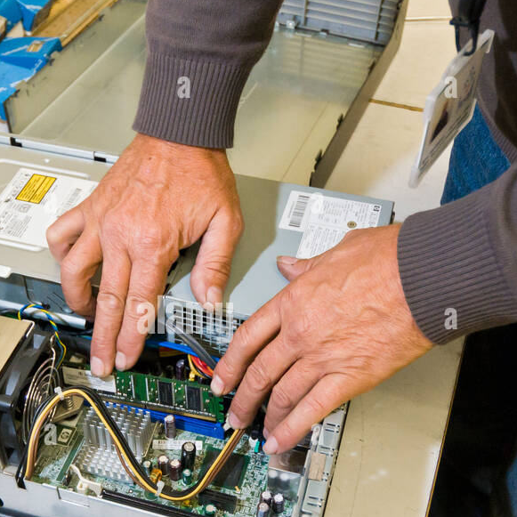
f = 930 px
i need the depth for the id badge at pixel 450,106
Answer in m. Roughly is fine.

0.59 m

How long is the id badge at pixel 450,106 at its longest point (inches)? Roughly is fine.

4 in

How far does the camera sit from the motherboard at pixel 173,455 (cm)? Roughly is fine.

59 cm

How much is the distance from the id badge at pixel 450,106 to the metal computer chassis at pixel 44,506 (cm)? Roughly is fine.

36 cm

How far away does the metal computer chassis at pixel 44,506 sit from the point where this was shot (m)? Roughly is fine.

0.55 m

